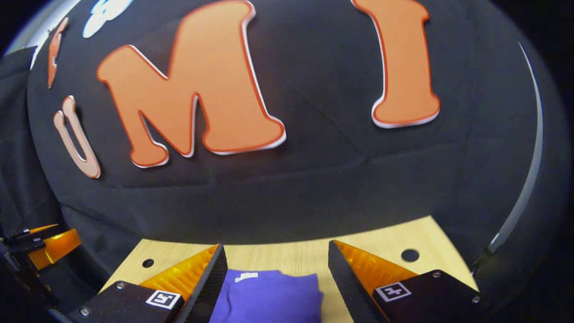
shallower of pixel (135, 93) and the small white tag at (245, 276): Pixel (135, 93)
distance from pixel (163, 225) to the small white tag at (245, 276): 317 mm
distance camera to pixel (222, 237): 553 mm
estimated depth of pixel (216, 198): 438 mm
